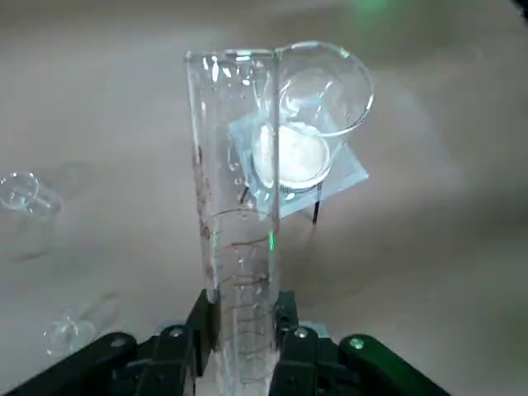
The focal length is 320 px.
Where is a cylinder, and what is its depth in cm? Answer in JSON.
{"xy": [233, 90], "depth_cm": 11.0}
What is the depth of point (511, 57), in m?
0.624
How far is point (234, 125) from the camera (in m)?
0.113
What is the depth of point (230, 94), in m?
0.110
